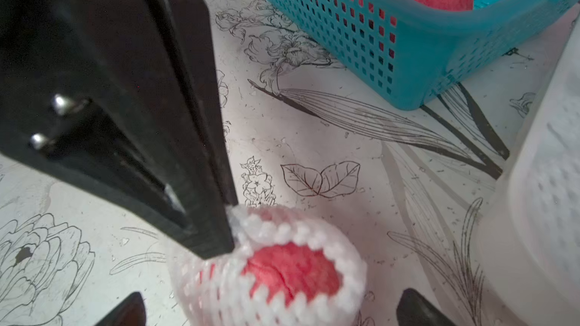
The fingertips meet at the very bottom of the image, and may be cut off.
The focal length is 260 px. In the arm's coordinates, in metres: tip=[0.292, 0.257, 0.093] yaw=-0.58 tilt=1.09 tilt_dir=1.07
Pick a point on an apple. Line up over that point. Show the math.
Apple: pixel (290, 273)
Spot straight below the gripper: (272, 307)
Gap right in the picture ≈ 0.008 m
Gap up in the picture ≈ 0.006 m
Picture right, in the arm's axes = (cos(yaw), sin(yaw)) = (cos(-0.58), sin(-0.58)) = (0.836, -0.548)
Picture up, in the arm's axes = (-sin(yaw), cos(yaw)) = (0.548, 0.836)
Move = gap right × picture right + gap up × picture up = 0.008 × (0.836, -0.548) + 0.006 × (0.548, 0.836) = (0.010, 0.001) m
Goal = tip + move = (0.292, 0.257) + (0.010, 0.001) = (0.302, 0.258) m
Distance to move = √(0.010² + 0.001²) = 0.010 m
Already lined up (within 0.02 m)? 0.010 < 0.02, so yes
